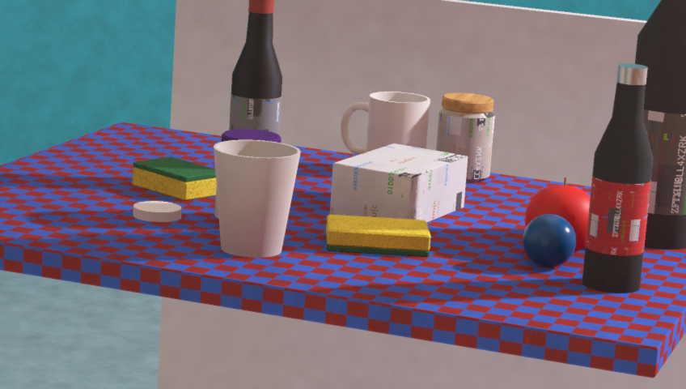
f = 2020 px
the sponge at column 378, row 235 z-depth - 7.1ft
the box at column 399, row 183 z-depth - 7.4ft
the cap at column 157, row 211 z-depth - 7.3ft
point column 91, row 65 z-depth - 18.1ft
point column 360, row 138 z-depth - 9.4ft
